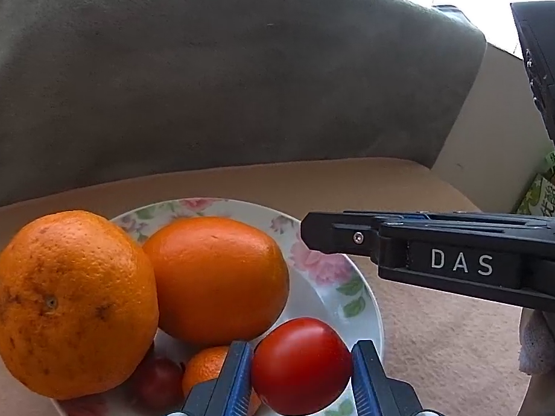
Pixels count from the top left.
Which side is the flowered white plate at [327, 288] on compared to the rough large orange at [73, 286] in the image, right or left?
right

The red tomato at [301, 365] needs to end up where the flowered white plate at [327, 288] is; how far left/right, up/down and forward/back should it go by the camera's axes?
1.5 cm to the right, then 1.2 cm up, then 11.2 cm forward

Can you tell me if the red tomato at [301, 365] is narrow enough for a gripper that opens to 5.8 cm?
yes

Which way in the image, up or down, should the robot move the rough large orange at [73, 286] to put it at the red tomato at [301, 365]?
down

